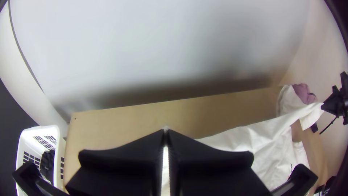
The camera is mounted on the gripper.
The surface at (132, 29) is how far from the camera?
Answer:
15.3 in
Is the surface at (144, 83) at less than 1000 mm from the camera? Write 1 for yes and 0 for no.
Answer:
1
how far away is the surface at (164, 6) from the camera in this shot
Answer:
13.3 in
